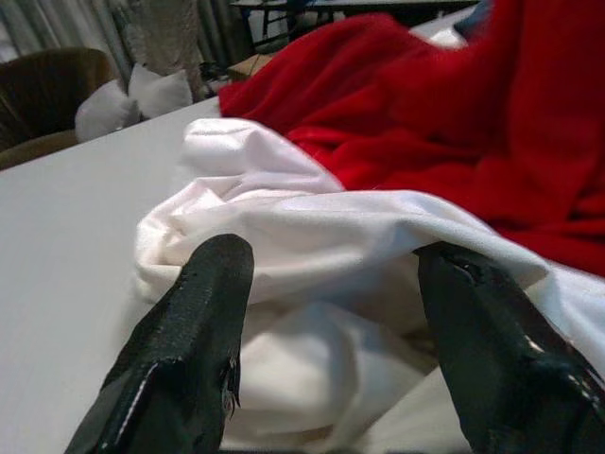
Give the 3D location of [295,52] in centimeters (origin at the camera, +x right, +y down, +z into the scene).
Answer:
(-0.8, -14.1, 31.2)

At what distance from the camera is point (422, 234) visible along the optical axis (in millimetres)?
90

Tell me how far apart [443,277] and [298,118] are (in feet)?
0.83

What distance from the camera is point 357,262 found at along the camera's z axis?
3.81 inches

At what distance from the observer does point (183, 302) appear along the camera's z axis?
2.66 inches

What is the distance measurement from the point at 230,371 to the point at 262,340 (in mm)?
46

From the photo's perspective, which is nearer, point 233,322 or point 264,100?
point 233,322

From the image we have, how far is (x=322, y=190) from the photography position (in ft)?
0.69

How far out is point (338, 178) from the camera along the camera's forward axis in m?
0.25

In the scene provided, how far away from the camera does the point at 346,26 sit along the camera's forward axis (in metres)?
0.30

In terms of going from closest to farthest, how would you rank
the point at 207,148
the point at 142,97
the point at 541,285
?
the point at 541,285, the point at 207,148, the point at 142,97

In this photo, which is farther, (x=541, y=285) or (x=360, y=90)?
(x=360, y=90)

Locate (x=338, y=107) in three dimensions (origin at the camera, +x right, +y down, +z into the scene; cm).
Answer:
(2.5, -8.9, 28.8)

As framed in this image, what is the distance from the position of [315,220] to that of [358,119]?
0.20m

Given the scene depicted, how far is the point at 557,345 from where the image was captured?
60mm

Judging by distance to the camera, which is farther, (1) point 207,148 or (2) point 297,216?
(1) point 207,148

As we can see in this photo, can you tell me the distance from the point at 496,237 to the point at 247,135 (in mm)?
153

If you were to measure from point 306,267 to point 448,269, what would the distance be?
0.04 m

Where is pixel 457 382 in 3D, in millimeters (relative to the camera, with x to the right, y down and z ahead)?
(30, 31, 77)

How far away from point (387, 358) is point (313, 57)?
25.7cm

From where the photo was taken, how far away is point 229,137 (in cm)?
20.8

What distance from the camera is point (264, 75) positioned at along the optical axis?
327 mm

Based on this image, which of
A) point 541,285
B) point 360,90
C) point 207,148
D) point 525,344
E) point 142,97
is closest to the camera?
point 525,344
